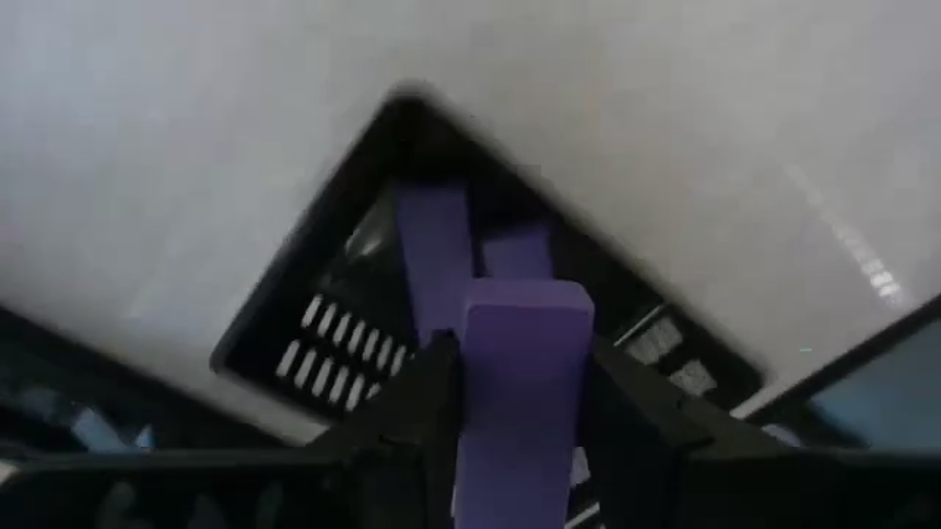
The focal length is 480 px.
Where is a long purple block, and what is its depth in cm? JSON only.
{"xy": [433, 218], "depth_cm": 17.0}
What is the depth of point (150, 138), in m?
0.17
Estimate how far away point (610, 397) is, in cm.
8.3
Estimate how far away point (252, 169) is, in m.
0.18
